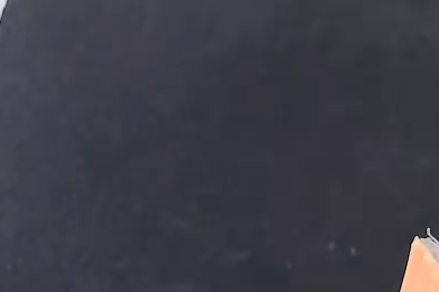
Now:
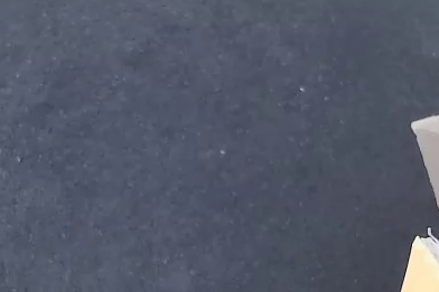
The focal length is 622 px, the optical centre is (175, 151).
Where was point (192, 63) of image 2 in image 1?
[434, 64]
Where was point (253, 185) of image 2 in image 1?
out of view
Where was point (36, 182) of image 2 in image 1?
[350, 100]
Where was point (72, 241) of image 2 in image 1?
[369, 132]
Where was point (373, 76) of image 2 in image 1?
out of view
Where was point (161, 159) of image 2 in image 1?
[417, 106]
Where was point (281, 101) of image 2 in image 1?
out of view
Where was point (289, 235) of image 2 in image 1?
out of view
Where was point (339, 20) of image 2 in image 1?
out of view
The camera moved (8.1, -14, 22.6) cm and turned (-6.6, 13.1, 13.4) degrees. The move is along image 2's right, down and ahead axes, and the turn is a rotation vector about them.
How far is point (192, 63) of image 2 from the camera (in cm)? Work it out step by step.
Match in image 1: (434, 64)
Lens distortion: too large to triangulate
Estimated depth: about 34.5 cm
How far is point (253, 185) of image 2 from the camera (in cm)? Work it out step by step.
Match in image 1: out of view, so can't triangulate
Estimated depth: about 30.5 cm
